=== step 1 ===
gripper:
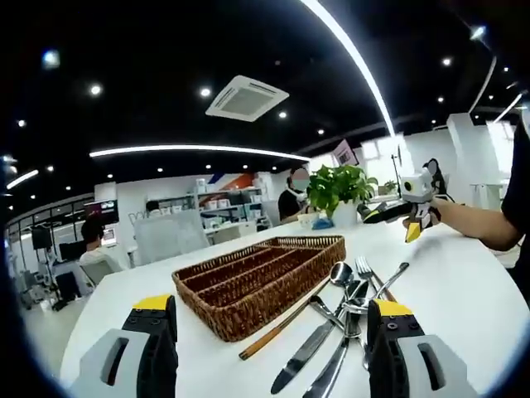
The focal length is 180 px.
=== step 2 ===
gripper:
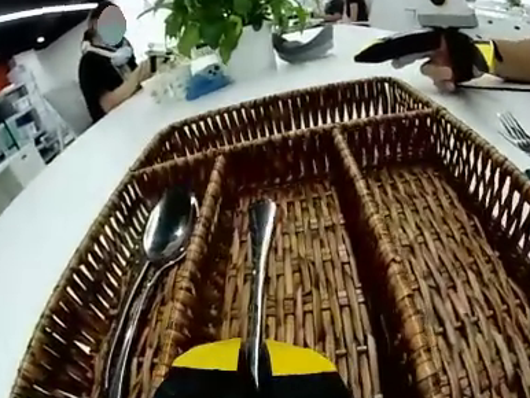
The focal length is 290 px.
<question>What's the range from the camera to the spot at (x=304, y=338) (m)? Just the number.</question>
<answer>0.124</answer>
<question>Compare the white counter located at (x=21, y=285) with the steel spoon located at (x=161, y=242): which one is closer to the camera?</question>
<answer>steel spoon</answer>
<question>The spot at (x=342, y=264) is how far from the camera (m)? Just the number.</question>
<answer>0.153</answer>
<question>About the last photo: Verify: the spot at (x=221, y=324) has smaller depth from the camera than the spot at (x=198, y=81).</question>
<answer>Yes.</answer>
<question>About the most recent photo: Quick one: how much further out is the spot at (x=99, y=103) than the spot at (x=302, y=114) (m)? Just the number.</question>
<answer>0.882</answer>
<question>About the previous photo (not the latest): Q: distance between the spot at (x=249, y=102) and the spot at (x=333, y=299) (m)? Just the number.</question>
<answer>2.401</answer>
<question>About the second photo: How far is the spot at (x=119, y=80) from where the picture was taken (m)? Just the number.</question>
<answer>1.185</answer>
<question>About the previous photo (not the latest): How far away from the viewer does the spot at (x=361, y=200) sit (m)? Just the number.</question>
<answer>0.802</answer>
